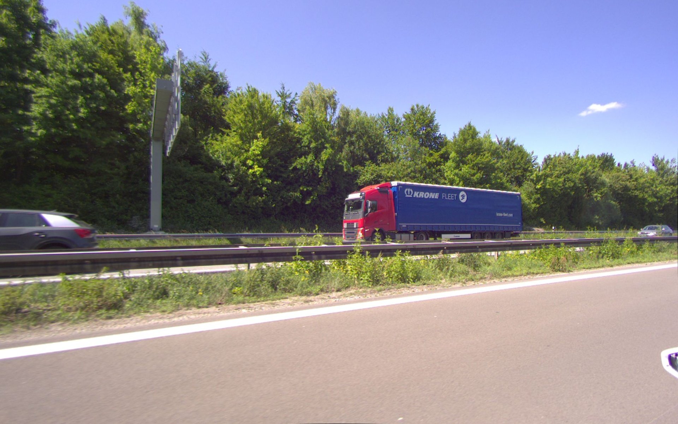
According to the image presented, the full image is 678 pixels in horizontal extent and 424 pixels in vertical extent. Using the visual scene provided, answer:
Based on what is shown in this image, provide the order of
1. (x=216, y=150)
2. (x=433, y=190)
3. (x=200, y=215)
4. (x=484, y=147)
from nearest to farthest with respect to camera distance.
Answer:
1. (x=433, y=190)
2. (x=200, y=215)
3. (x=216, y=150)
4. (x=484, y=147)

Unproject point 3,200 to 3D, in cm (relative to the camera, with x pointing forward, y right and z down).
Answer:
(2209, -2149, -83)

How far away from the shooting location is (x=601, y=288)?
7461 millimetres

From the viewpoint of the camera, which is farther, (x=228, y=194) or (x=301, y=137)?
(x=301, y=137)

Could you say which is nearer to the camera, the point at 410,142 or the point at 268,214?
the point at 268,214

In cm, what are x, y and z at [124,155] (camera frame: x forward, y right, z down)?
(2859, -1782, -464)

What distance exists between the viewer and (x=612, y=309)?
18.7ft

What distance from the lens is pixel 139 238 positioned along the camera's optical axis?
29.4ft

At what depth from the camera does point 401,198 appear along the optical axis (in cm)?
2336

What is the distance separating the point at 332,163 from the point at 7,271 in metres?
27.9

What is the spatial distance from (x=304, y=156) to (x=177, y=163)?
34.6 feet

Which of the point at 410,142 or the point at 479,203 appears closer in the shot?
the point at 479,203

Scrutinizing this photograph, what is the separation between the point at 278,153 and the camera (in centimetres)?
3143

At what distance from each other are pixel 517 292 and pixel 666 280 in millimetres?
4866

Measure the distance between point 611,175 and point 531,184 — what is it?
21.8 meters

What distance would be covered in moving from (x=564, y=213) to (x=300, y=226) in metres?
44.7

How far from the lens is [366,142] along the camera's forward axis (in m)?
41.6

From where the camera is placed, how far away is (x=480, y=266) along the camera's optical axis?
378 inches

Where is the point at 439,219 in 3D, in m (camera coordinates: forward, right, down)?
(24.99, 7.04, 0.37)

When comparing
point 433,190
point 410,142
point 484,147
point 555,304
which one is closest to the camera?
point 555,304

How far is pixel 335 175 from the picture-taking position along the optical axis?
1299 inches

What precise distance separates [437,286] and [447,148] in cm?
3965

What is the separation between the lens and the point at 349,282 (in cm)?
717
